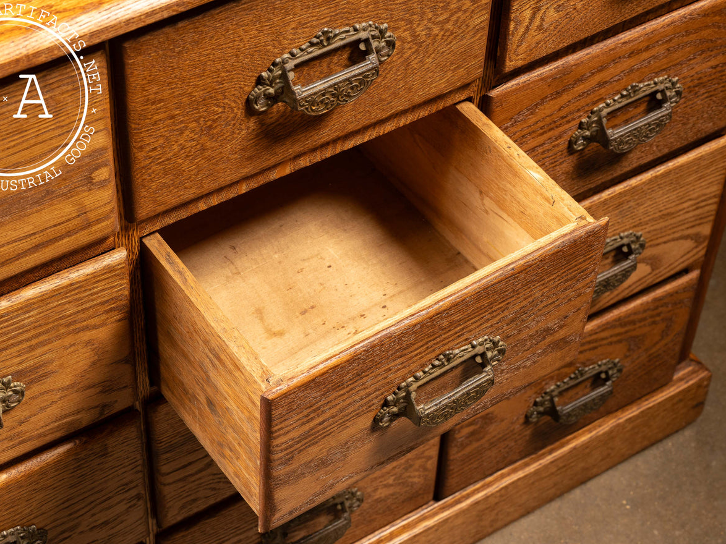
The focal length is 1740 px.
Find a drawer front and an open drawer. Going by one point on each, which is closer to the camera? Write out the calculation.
Drawer front: pixel (600, 342), depth ~ 124.1 cm
Open drawer: pixel (368, 306), depth ~ 102.6 cm
Depths: 102.6 < 124.1
Closer to the camera: open drawer
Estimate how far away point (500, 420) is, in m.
1.226
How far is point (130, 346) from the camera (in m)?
0.974
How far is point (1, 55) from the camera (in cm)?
81.2
